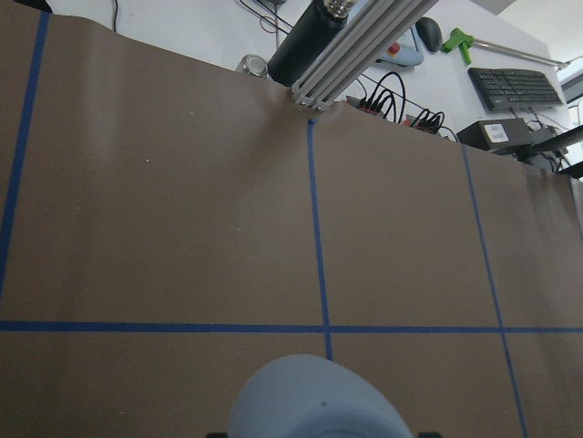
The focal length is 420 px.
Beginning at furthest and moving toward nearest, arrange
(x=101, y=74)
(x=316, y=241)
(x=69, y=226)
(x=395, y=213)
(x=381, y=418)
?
(x=395, y=213), (x=316, y=241), (x=101, y=74), (x=69, y=226), (x=381, y=418)

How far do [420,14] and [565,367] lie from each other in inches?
29.41

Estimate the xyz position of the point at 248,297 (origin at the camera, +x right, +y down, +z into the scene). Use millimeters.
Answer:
(-58, 103, 565)

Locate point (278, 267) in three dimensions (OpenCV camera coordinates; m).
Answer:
(-0.019, 0.067, 0.602)

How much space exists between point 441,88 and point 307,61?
53.4 centimetres

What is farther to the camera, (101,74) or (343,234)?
(343,234)

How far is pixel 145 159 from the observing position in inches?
21.80

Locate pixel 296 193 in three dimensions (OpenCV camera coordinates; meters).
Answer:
(0.008, -0.042, 0.657)

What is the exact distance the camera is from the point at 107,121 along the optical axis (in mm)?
545

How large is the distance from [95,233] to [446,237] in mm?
605

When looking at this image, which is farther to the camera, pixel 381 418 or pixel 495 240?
pixel 495 240

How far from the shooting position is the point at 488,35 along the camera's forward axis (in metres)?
1.396

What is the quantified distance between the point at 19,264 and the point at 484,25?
150.5 centimetres

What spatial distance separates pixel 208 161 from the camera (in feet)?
1.966

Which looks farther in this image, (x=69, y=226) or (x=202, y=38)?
(x=202, y=38)

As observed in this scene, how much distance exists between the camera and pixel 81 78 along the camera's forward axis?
21.47 inches

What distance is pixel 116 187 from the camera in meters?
0.524

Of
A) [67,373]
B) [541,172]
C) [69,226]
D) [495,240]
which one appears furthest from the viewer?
[541,172]

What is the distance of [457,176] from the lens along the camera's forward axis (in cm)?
87.8

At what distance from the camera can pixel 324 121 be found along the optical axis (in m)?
0.736

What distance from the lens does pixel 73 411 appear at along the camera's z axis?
0.432 m

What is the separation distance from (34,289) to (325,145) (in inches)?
18.64

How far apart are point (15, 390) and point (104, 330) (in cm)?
9.5
